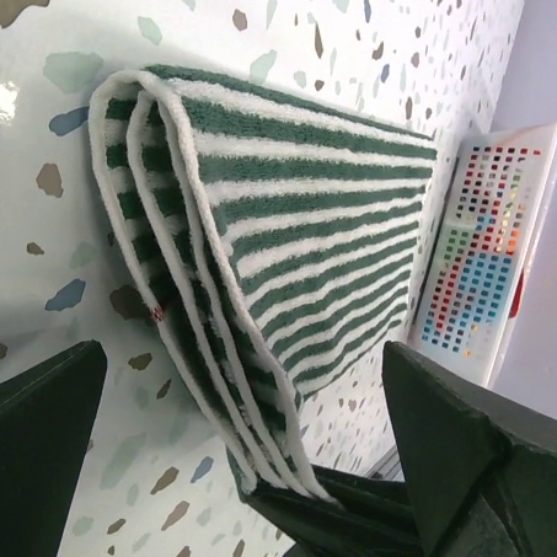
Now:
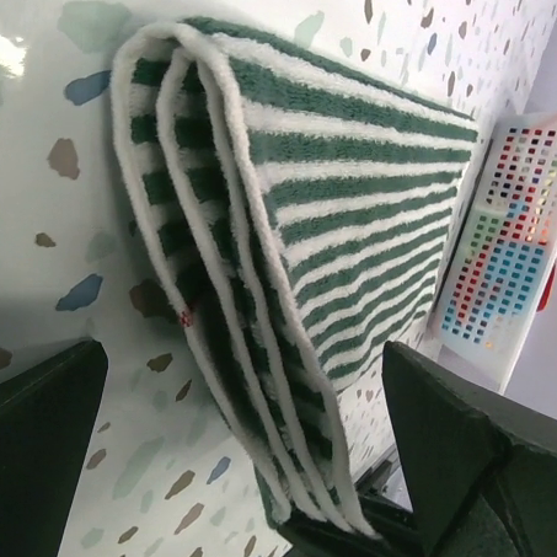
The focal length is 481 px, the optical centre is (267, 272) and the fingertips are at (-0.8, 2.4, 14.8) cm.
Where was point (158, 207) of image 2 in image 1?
[131, 221]
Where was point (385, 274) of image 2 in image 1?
[353, 283]
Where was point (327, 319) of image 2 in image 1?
[295, 323]
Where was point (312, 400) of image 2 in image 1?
[267, 381]
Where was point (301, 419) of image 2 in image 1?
[258, 399]
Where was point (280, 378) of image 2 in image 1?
[236, 362]
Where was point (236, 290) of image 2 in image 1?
[196, 289]
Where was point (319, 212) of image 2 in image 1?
[278, 224]
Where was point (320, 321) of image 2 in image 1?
[287, 325]
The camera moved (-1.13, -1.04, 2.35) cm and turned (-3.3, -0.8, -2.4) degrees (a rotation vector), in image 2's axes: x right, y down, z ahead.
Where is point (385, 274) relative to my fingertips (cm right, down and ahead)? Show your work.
Match in image 1: (353, 283)
Lens distortion: small
With the camera's turn undone = (353, 283) rotated by (3.3, 0.8, 2.4) degrees = (360, 259)
Shift in x = 360 - 385 = -25 px
Pixels from centre = 360 - 267 = 93 px
Depth = (focal length × move right - pixels from centre × move ahead) / shift = (481 × (-1.13) - 93 × 2.35) / (-25) = (-543.53 - 218.55) / (-25) = -762.08 / (-25) = 30.5 cm
Right of the camera = (x - centre x) × depth / focal length = (385 - 267) × 30.5 / 481 = 7.5 cm
Down from the camera = (y - centre y) × depth / focal length = (274 - 272) × 30.5 / 481 = 0.1 cm
From the fingertips = (right, down, depth) - fingertips = (7.5, 0.1, 30.5) - (-0.8, 2.4, 14.8) = (8.3, -2.3, 15.7) cm
Between the fingers? no
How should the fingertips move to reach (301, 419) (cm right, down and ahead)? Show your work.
Match in image 1: (258, 399)
Lens distortion: small
With the camera's turn undone = (258, 399) rotated by (3.3, 0.8, 2.4) degrees = (260, 369)
Shift in y = 369 - 419 = -50 px
Pixels from centre = 369 - 272 = 97 px
Depth = (focal length × move down - pixels from centre × move ahead) / shift = (481 × (-1.04) - 97 × 2.35) / (-50) = (-500.24 - 227.95) / (-50) = -728.19 / (-50) = 14.6 cm
Right of the camera = (x - centre x) × depth / focal length = (301 - 267) × 14.6 / 481 = 1.0 cm
Down from the camera = (y - centre y) × depth / focal length = (419 - 272) × 14.6 / 481 = 4.5 cm
From the fingertips = (right, down, depth) - fingertips = (1.0, 4.5, 14.6) - (-0.8, 2.4, 14.8) = (1.8, 2.1, -0.2) cm
Between the fingers? maybe
